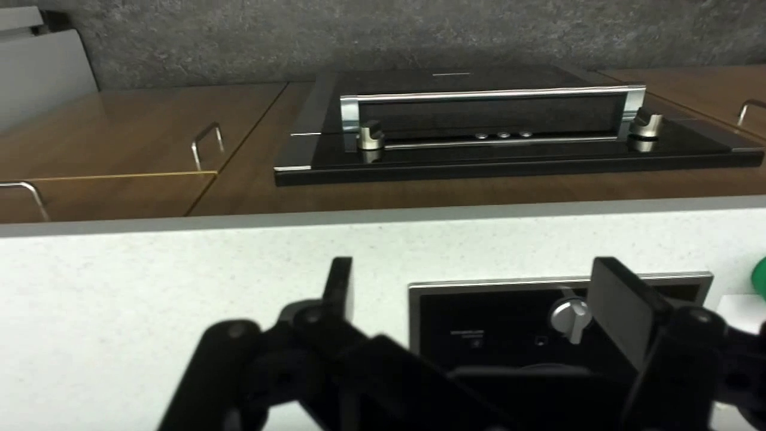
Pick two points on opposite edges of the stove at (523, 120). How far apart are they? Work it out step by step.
Actual span ~ 59.3 cm
Edges: (291, 129), (685, 114)
Apparent span = sqrt((685 - 291)**2 + (129 - 114)**2) = 394 px
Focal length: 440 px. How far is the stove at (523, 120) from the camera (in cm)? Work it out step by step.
Depth = focal length * actual span / apparent span = 440 * 59.3 / 394 = 66.2 cm
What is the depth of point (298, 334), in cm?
11.0
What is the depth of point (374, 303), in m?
0.445
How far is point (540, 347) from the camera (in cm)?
47.4
